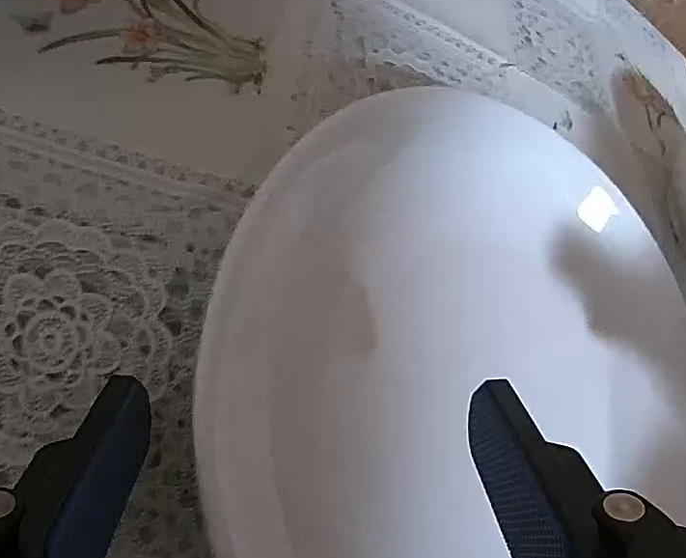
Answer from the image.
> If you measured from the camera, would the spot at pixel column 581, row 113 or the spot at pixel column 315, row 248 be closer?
spot at pixel column 315, row 248
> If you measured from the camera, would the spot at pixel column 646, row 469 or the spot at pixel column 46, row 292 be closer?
spot at pixel column 46, row 292
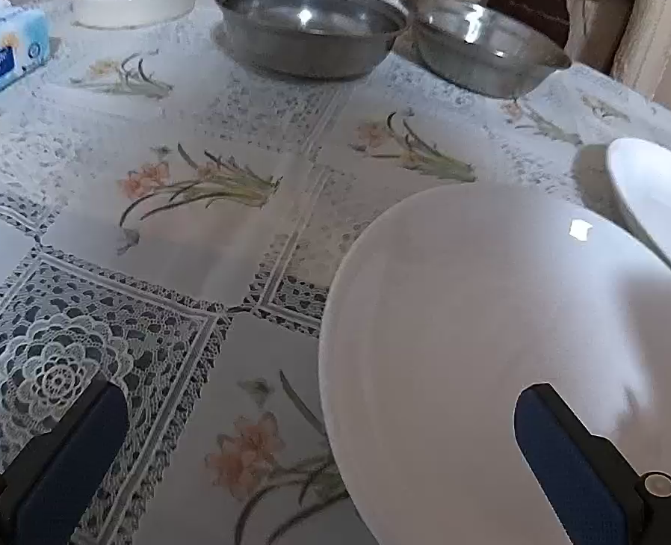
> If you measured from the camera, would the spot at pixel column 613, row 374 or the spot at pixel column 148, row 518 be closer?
spot at pixel column 148, row 518
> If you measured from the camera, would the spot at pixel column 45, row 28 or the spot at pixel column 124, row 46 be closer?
spot at pixel column 45, row 28
